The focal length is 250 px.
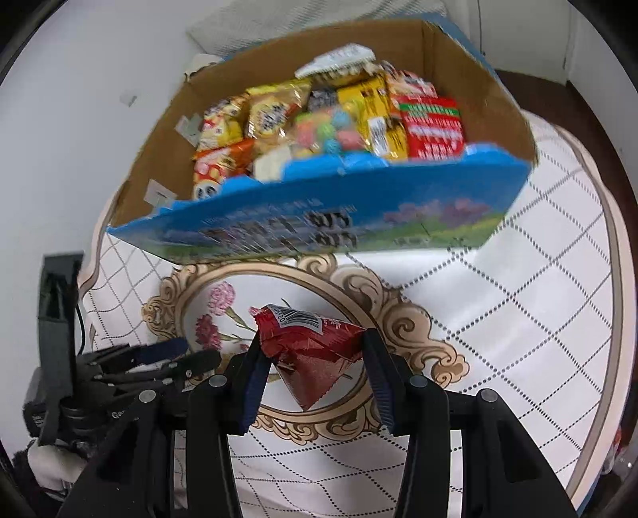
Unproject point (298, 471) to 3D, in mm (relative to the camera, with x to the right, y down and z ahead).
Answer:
(-22, 217, 199)

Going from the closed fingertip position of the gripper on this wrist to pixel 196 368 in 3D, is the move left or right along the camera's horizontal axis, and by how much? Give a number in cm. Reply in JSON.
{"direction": "left", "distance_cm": 8.9}

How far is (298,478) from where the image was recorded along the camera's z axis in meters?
0.198

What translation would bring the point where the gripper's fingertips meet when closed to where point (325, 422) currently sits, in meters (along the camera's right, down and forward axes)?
(0.005, 0.108, 0.073)

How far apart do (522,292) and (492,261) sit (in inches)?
1.73

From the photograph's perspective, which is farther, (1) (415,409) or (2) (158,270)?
(2) (158,270)

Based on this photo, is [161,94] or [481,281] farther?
[161,94]

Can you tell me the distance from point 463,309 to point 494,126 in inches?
6.27

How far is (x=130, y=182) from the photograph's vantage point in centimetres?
17.2

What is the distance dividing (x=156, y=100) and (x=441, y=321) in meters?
1.381

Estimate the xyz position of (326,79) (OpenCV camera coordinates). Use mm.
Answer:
(9, -219, 224)

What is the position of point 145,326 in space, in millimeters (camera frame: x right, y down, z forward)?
(-264, 86, 303)

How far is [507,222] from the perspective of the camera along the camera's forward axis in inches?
7.17

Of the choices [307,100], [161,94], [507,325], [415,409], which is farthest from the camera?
[161,94]

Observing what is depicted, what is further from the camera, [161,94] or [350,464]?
[161,94]

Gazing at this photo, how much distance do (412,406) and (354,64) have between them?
0.965 ft

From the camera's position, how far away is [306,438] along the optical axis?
204 mm

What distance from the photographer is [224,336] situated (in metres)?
0.245

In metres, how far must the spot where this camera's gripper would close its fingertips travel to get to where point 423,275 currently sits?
0.115

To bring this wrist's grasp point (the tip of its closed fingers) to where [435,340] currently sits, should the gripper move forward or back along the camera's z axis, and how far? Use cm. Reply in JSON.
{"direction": "forward", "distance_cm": 5.2}

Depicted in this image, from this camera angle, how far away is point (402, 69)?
0.751 ft

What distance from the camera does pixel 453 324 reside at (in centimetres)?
17.8

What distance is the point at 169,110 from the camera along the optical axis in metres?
0.200

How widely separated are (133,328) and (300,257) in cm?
30.7

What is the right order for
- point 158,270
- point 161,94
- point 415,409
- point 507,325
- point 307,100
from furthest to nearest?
point 161,94 → point 158,270 → point 307,100 → point 507,325 → point 415,409

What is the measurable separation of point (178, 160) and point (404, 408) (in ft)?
0.971

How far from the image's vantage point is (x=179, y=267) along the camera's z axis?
0.954 ft
